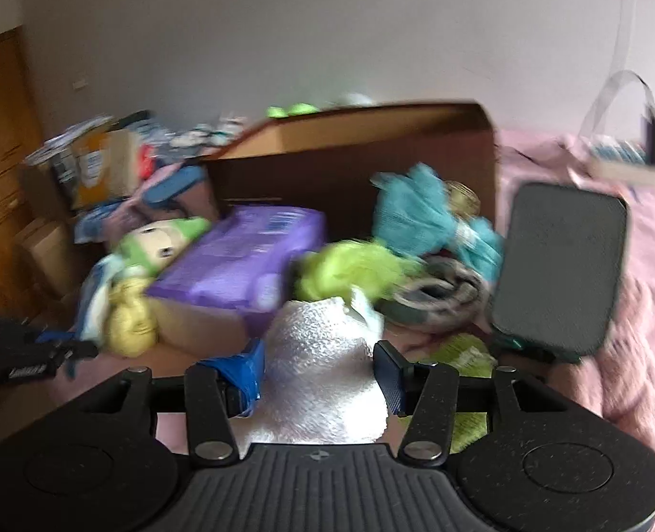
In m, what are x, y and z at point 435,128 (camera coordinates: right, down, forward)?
(0.151, -0.191, 0.456)

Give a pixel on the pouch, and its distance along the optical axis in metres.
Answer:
[94,297], 0.242 metres

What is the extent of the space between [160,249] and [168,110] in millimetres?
988

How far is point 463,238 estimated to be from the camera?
0.262m

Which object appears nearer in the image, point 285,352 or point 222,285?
point 285,352

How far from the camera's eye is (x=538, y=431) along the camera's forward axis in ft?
0.183

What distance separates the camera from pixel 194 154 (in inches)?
35.26

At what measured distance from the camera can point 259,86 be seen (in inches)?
33.51

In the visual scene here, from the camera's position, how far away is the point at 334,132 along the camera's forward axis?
505 millimetres

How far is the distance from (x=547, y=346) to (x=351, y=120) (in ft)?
1.403

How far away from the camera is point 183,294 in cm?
23.6

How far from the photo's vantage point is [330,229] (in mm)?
361

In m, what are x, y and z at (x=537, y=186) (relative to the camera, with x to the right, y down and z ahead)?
(0.105, -0.039, 0.152)

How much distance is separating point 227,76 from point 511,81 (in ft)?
2.422

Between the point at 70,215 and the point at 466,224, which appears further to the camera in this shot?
the point at 70,215

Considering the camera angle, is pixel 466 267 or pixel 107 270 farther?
pixel 107 270

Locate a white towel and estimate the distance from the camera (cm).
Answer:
[316,331], 12.3 cm

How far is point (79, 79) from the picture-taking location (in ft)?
4.063

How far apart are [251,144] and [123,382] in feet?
1.458
